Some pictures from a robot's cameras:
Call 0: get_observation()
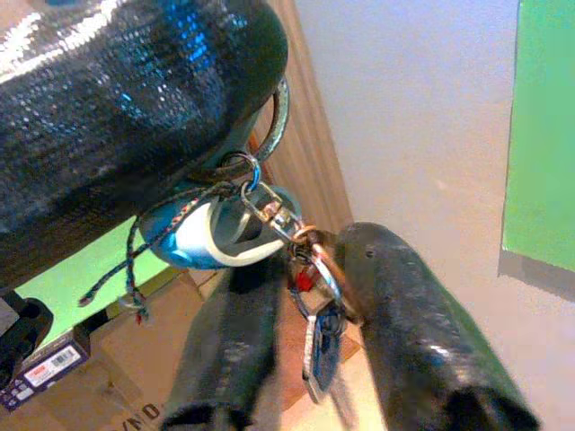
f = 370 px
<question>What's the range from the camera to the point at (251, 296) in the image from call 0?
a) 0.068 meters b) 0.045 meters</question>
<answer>a) 0.068 meters</answer>
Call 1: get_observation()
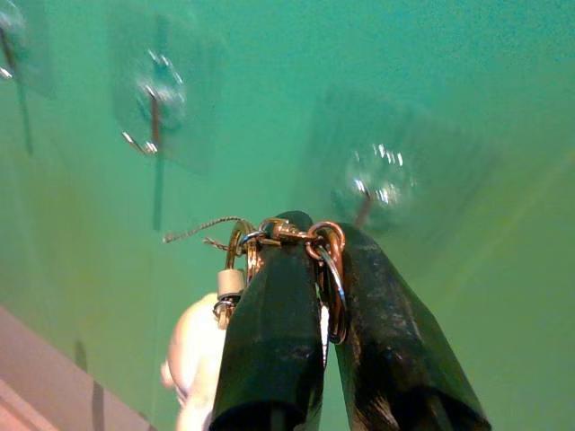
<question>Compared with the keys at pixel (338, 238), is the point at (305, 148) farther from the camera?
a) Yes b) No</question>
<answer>a) Yes</answer>
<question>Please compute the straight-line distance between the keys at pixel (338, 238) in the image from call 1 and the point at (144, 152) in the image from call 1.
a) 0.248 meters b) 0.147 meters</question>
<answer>b) 0.147 meters</answer>
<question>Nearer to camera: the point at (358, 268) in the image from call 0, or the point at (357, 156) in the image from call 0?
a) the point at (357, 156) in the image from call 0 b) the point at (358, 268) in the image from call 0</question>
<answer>b) the point at (358, 268) in the image from call 0</answer>
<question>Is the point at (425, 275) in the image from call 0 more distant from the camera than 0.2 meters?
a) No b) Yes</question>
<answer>a) No</answer>
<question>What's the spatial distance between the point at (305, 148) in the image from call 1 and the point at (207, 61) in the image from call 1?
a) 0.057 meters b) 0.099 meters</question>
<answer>a) 0.057 meters</answer>
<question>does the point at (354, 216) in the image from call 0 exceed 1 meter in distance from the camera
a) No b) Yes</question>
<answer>a) No</answer>
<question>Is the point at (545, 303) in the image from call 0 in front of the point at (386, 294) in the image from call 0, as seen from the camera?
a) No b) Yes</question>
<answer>a) No</answer>
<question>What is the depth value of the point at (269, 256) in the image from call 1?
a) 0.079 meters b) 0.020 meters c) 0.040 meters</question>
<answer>a) 0.079 meters</answer>
